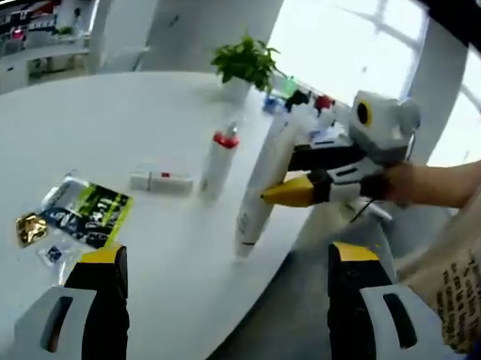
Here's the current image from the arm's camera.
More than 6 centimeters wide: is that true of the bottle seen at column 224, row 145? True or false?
False.

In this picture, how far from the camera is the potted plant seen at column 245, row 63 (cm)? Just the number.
87.9

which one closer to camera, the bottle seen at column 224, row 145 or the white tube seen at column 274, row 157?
white tube

